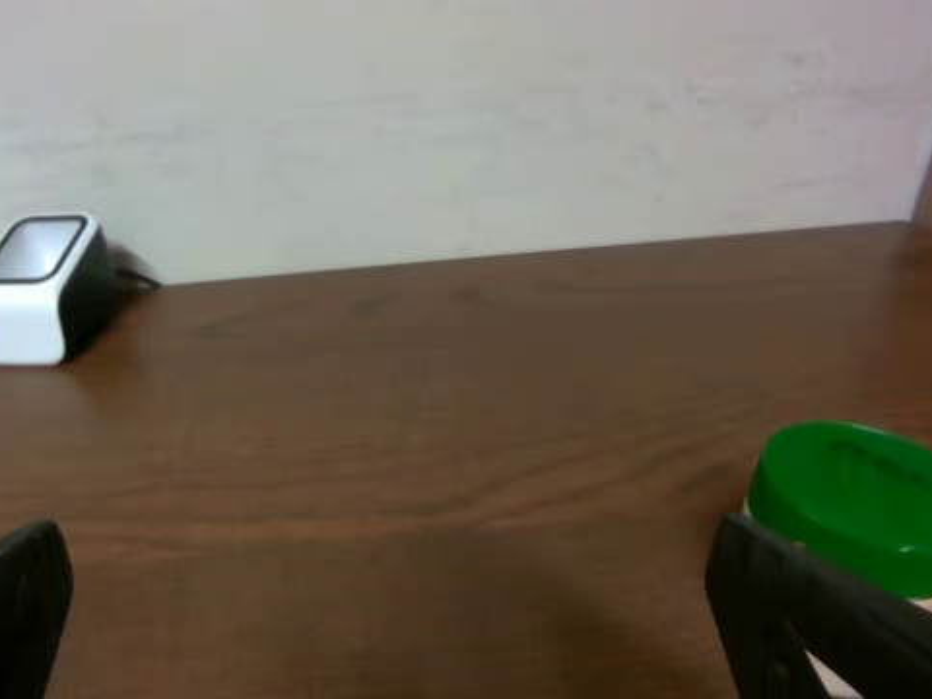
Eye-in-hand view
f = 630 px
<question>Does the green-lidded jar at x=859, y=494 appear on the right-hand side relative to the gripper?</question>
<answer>Yes.</answer>
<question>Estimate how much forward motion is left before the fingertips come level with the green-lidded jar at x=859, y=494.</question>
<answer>9.2 cm.</answer>
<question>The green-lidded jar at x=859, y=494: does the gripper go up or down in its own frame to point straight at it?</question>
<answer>Down.</answer>
